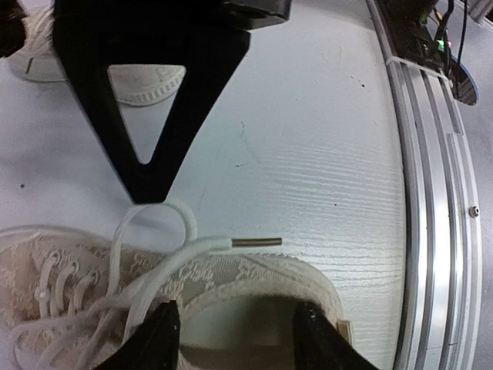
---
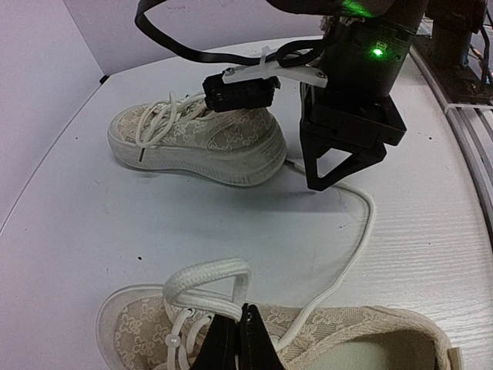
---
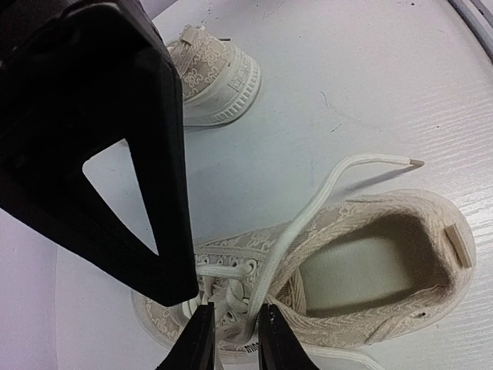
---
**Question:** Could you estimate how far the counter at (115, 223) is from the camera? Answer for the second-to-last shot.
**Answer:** 282 millimeters

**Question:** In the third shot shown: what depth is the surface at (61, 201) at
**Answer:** 68 millimeters

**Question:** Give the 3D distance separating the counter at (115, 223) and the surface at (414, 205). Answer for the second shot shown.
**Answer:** 316 millimeters

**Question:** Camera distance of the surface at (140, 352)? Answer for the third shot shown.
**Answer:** 238 millimeters

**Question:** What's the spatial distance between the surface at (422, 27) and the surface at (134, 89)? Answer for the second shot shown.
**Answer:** 612 millimeters

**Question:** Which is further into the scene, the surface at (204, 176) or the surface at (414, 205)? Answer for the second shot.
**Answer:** The surface at (204, 176)

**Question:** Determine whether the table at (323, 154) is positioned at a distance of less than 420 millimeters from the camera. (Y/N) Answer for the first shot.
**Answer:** Y

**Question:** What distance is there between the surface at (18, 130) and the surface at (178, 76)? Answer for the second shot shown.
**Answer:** 376 millimeters

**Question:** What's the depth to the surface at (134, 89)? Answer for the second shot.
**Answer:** 504 millimeters

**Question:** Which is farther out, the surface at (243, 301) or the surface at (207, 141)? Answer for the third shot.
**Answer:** The surface at (207, 141)

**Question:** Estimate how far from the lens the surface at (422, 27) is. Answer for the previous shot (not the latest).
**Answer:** 372 millimeters

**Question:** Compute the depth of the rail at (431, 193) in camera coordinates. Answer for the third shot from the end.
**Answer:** 189 millimeters

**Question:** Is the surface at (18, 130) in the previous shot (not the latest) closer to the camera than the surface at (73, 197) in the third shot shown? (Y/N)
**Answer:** N

